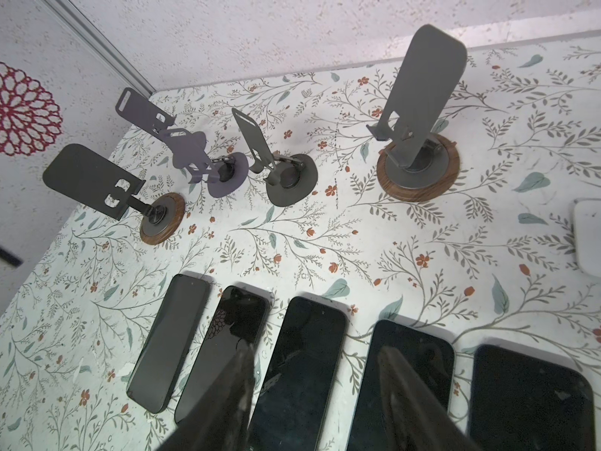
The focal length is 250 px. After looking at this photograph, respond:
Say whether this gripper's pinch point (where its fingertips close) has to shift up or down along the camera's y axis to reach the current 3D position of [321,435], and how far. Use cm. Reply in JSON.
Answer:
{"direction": "down", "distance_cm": 13.2}

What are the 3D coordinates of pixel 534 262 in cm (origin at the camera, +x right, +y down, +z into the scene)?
(21.2, 3.1, 21.3)

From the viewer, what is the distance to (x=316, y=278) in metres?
0.30

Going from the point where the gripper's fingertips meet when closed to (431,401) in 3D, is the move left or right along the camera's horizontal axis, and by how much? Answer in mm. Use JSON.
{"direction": "right", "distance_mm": 30}

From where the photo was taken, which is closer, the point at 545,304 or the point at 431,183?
the point at 545,304

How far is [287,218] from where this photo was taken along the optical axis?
35.0 centimetres

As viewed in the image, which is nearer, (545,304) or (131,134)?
(545,304)

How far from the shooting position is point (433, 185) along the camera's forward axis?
271 mm

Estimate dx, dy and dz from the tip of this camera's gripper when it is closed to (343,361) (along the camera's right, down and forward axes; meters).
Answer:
(0.038, 0.078, 0.155)

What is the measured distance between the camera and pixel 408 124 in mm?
232

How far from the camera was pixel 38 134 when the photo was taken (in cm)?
60.4

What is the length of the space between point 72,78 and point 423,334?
2.899 ft

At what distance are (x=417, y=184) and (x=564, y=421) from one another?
0.694ft

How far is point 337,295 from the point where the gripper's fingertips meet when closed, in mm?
188

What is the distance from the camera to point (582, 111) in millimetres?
244

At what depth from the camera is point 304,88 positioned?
17.77 inches

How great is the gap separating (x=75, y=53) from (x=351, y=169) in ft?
2.44

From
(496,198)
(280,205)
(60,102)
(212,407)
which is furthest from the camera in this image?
(60,102)

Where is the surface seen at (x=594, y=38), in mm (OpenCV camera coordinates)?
(348, -208, 268)

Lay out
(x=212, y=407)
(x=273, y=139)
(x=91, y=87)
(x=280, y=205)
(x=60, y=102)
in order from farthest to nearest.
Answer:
(x=91, y=87) > (x=60, y=102) > (x=273, y=139) > (x=280, y=205) > (x=212, y=407)

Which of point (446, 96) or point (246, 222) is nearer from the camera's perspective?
point (446, 96)

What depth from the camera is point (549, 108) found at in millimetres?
259

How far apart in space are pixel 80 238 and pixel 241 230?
0.40 meters

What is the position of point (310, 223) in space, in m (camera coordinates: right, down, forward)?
(0.015, -0.003, 0.331)

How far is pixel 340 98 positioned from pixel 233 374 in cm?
41.0

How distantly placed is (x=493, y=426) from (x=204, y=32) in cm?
70.7

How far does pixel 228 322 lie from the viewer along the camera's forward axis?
316 millimetres
